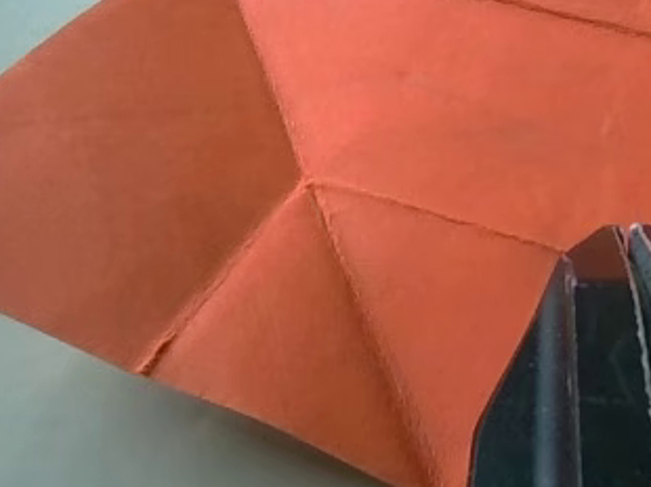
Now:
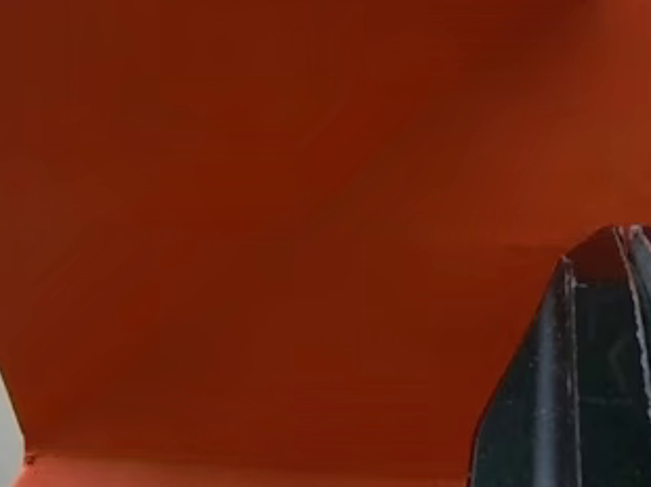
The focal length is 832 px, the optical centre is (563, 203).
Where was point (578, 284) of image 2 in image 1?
on the gripper
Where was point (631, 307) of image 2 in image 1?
on the gripper
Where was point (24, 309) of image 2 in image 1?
moved
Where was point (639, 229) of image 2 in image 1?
on the gripper
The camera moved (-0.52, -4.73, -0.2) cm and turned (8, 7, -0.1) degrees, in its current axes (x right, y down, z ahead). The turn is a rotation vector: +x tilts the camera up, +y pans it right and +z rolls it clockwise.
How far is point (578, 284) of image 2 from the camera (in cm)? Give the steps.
Match in image 1: it moves with the camera, so can't triangulate
Estimated depth ≈ 7.7 cm
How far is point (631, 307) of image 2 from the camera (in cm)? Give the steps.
Match in image 1: it moves with the camera, so can't triangulate
Estimated depth ≈ 7.3 cm
